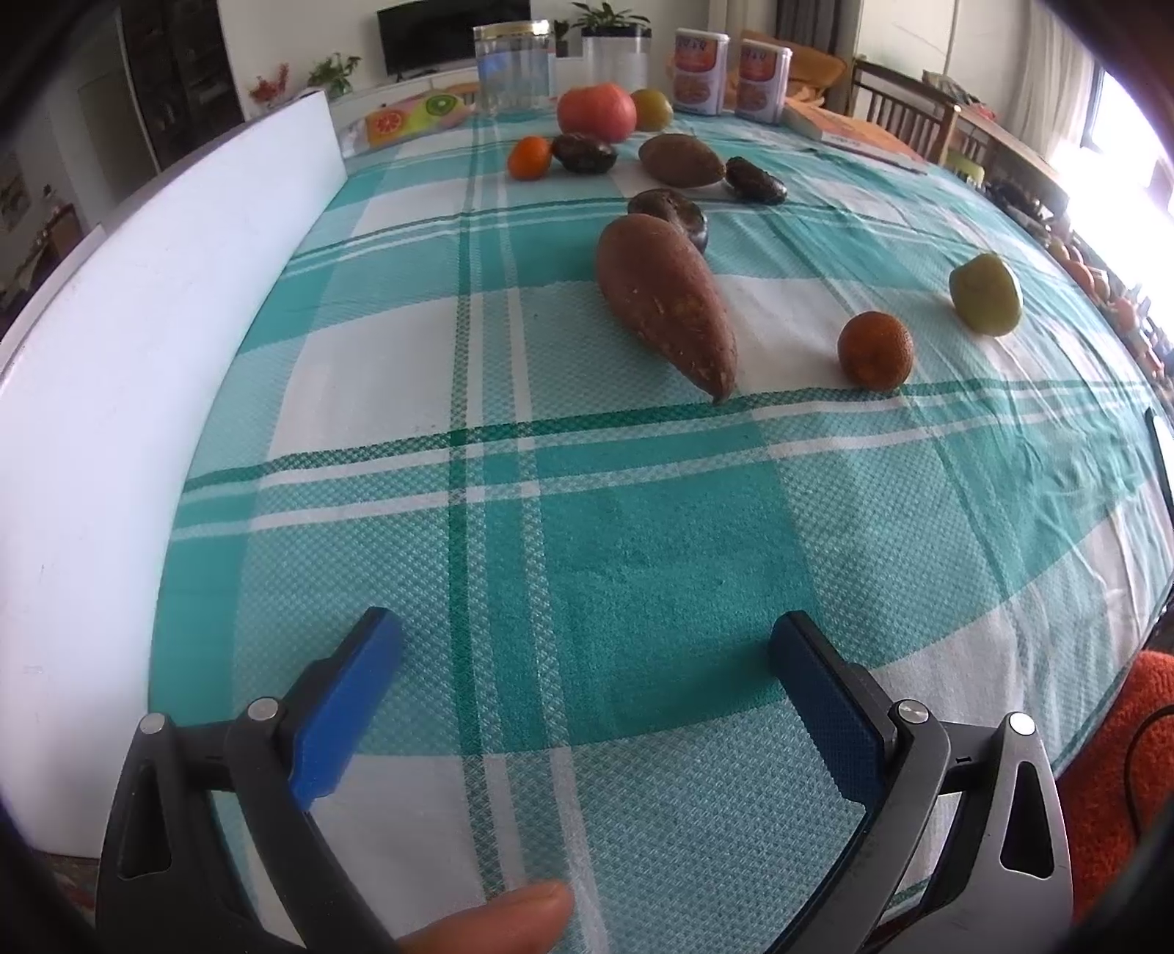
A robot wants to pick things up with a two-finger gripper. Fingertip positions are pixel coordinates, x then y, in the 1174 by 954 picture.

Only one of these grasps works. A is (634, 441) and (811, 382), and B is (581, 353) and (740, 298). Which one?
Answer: B

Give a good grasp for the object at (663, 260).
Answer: [[599, 342], [726, 305]]

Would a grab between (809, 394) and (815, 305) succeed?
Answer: No

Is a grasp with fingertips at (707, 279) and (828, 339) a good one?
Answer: No

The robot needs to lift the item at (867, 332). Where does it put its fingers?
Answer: [[806, 332], [925, 403]]

